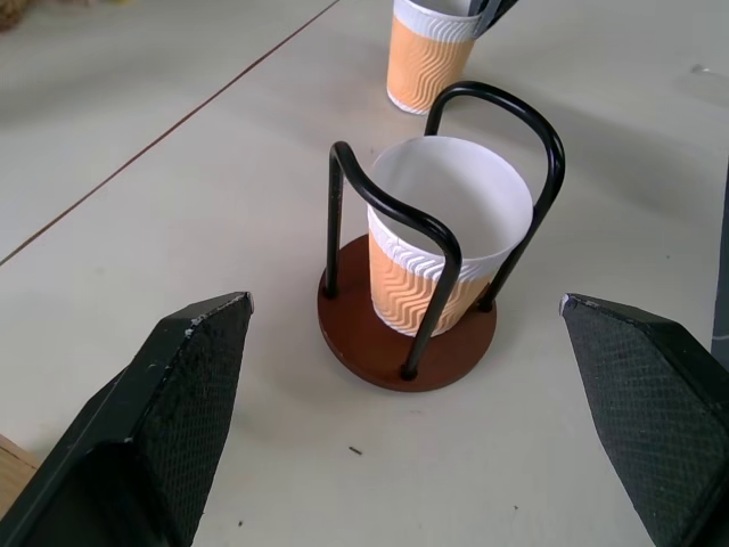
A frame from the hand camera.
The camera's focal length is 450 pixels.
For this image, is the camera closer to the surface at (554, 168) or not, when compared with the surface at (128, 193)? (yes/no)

Yes

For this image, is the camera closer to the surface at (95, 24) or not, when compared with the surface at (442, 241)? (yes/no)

No

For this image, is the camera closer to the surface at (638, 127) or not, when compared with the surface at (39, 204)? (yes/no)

No

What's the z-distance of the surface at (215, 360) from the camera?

0.081m

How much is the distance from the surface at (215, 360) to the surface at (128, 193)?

0.261m

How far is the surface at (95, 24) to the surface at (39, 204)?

0.212m

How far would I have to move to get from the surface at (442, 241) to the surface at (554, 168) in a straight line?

0.065m

